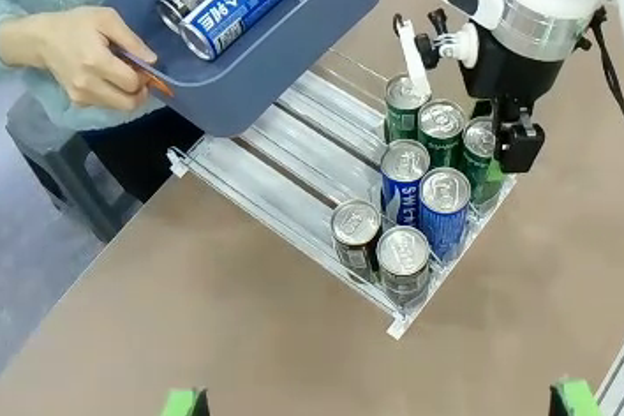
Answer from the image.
With a gradient filter shading the lower part of the frame, which of the blue can located at (240, 4) or the dark beverage can located at (356, 221) receives heavier shading?
the dark beverage can
If the photo is rotated 180 degrees, on which side of the blue can located at (240, 4) does the dark beverage can located at (356, 221) appear, right or left?
left
